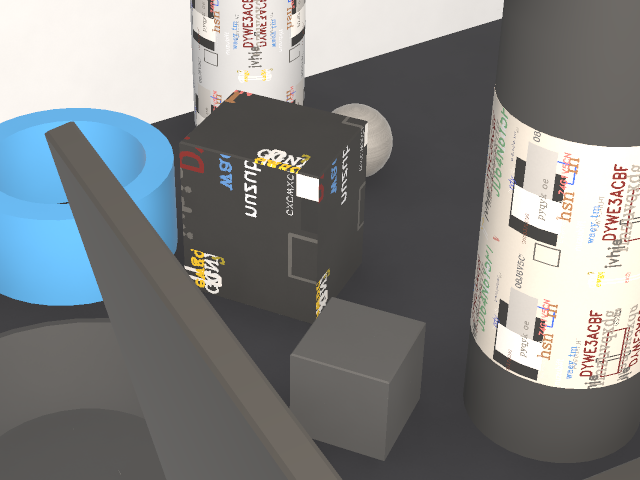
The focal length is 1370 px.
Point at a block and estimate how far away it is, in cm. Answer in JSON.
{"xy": [357, 377], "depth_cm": 53.9}
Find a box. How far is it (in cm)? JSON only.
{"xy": [273, 203], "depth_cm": 60.3}
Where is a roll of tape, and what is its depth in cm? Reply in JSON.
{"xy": [50, 231], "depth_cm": 61.6}
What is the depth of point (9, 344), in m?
0.580
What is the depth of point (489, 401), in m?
0.562
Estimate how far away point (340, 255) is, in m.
0.638
